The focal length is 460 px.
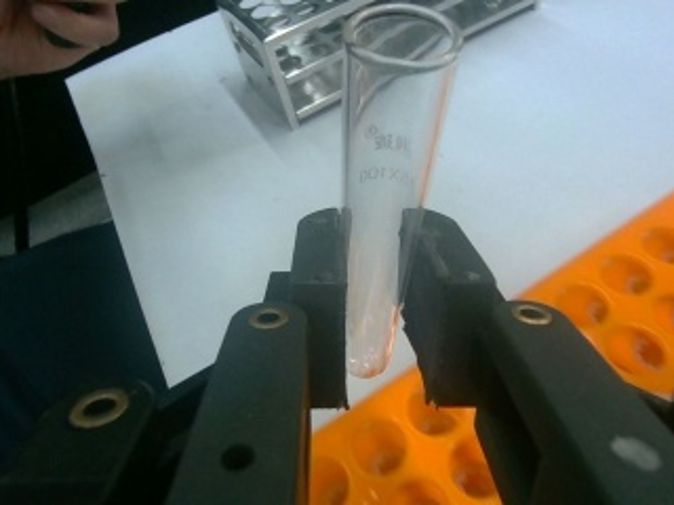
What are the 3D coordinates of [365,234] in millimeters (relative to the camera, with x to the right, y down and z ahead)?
(5, -3, 84)

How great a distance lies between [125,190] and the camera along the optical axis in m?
0.35

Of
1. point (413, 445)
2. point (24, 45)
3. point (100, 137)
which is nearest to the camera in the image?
point (413, 445)

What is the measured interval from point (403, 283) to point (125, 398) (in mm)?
54

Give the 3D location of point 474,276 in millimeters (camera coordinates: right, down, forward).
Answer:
(24, 4, 78)

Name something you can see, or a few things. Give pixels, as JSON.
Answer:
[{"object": "glass tube", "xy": [390, 179]}]

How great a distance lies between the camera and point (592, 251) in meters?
0.18

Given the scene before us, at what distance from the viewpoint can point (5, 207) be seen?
1.27 meters

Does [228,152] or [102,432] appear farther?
[228,152]

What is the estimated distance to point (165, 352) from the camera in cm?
25.3

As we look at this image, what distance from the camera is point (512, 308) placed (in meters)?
0.08

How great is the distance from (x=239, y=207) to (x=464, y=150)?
15.5cm

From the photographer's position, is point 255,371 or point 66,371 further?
point 66,371

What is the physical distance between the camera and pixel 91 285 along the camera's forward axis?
1.219 feet

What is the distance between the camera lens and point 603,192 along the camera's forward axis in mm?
257

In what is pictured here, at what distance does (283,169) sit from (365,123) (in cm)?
26.3

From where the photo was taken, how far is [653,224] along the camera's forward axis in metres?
0.18

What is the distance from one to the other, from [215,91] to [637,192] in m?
0.34
